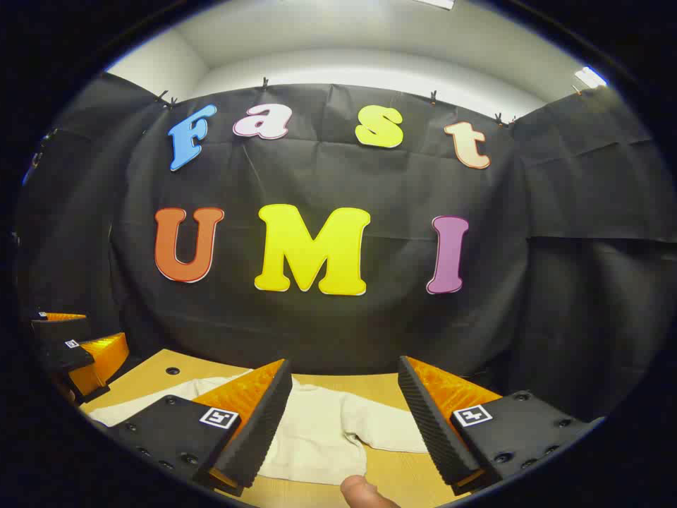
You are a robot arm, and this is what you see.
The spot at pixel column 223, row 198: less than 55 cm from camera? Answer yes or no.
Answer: No
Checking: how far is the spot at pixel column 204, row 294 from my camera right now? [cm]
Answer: It's 71.5 cm away.
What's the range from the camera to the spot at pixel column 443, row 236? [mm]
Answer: Depth: 783 mm.
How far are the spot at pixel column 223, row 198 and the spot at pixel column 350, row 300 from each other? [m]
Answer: Estimated: 0.620 m.
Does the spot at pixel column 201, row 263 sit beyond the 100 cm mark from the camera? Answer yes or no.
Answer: No
